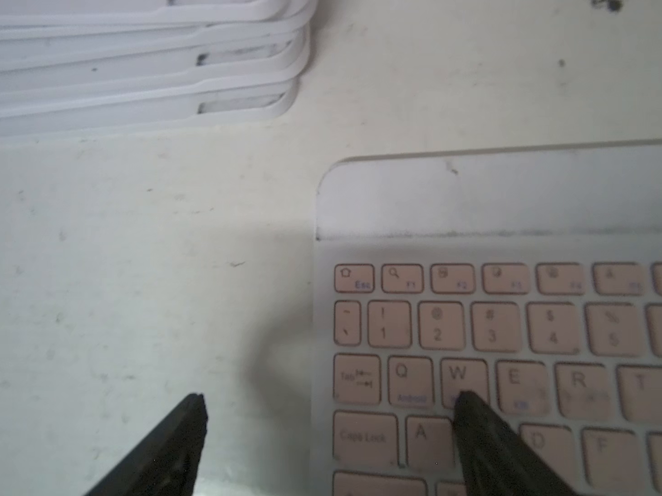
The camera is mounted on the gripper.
Give the depth of the spot at (x=304, y=58) relative to the camera. Give it in cm. No need to be exact. Answer: 12 cm
Give the depth of the spot at (x=52, y=409) relative to the camera. Give it in cm. No need to be exact. Answer: 13 cm
Give the depth of the spot at (x=458, y=461) relative to the camera. Give it in cm. No need to be exact. Answer: 10 cm
Give the depth of the spot at (x=195, y=444) relative to the camera. Give it in cm. No need to be exact. Answer: 9 cm
Give the depth of the spot at (x=244, y=352) relative to the camera. Give it in cm. No need to be exact. Answer: 12 cm
Give the depth of the spot at (x=7, y=393) relative to the camera. Give it in cm. No need to be exact. Answer: 13 cm
Give me the range from the camera to the spot at (x=77, y=437). Give it in cm. No need to be exact. Answer: 13 cm
